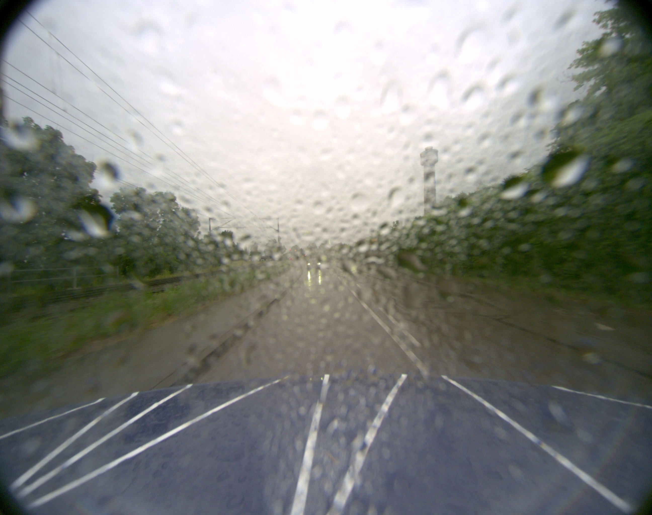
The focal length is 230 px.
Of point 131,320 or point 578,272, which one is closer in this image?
point 131,320

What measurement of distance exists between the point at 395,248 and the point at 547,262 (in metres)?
15.6

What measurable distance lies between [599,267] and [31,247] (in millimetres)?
23385

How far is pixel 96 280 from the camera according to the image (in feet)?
44.3

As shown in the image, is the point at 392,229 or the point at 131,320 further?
the point at 392,229

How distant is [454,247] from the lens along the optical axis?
40.1ft

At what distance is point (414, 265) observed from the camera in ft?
58.1

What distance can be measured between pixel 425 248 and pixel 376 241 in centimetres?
1400

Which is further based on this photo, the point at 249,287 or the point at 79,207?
the point at 79,207

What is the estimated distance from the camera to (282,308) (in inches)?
299

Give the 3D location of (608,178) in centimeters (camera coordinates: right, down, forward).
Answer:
(615, -178, 501)

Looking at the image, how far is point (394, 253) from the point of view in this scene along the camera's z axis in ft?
73.8

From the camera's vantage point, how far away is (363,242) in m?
39.5

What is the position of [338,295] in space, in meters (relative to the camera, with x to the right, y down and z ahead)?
(0.49, 1.54, 9.95)

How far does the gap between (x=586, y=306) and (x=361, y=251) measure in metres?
34.9

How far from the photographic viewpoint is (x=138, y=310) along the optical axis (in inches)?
186

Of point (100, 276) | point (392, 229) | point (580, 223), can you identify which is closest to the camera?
point (580, 223)

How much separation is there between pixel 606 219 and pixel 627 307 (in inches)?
82.0

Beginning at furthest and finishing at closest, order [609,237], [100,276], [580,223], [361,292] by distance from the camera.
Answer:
[100,276]
[361,292]
[580,223]
[609,237]

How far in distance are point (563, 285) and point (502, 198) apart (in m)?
3.58

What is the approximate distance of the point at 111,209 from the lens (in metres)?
20.6

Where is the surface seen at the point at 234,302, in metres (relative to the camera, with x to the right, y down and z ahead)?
(-3.28, 1.50, 8.07)

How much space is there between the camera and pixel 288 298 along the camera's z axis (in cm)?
961
